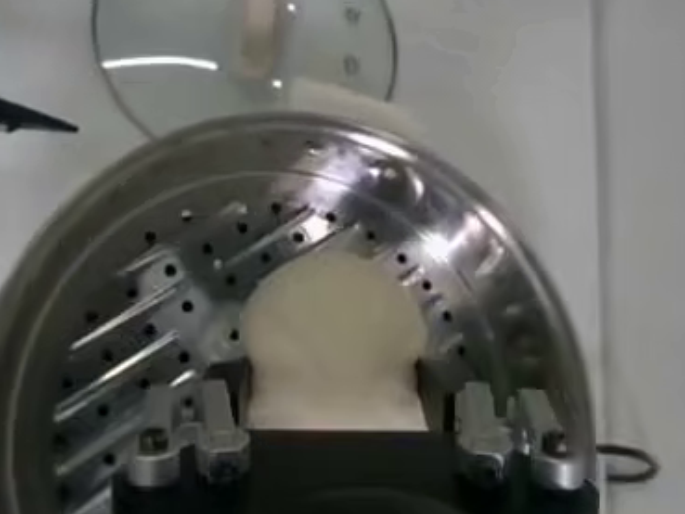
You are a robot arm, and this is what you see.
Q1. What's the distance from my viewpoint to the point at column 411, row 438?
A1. 6.3 inches

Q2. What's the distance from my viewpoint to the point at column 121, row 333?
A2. 12.7 inches

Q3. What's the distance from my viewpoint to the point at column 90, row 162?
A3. 18.9 inches

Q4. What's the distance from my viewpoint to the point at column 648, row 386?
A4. 21.1 inches

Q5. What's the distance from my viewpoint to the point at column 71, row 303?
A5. 12.3 inches

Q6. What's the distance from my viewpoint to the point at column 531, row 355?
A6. 12.5 inches

